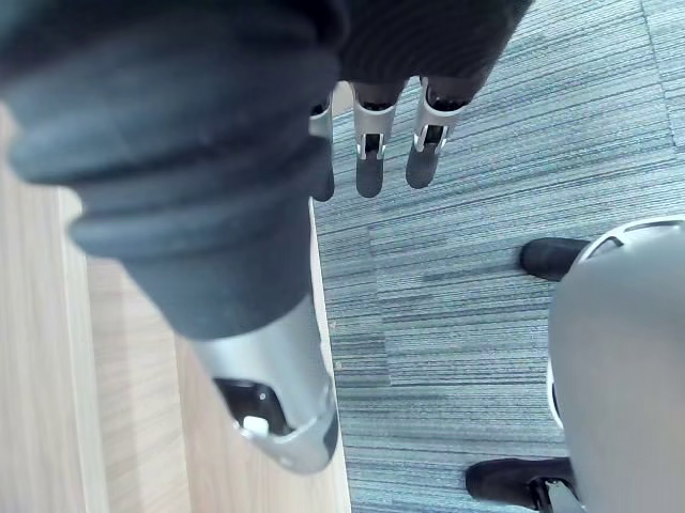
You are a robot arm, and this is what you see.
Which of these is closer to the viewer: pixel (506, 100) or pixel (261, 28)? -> When pixel (506, 100) and pixel (261, 28) are compared by distance to the camera, the closer is pixel (261, 28).
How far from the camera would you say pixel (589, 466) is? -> Pixel (589, 466) lies at roughly 14.4 cm from the camera.
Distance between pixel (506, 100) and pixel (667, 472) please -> From pixel (506, 100) to pixel (667, 472) it is 58.0 cm.
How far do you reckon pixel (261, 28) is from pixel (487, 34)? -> The distance of pixel (261, 28) from pixel (487, 34) is about 4.2 cm.
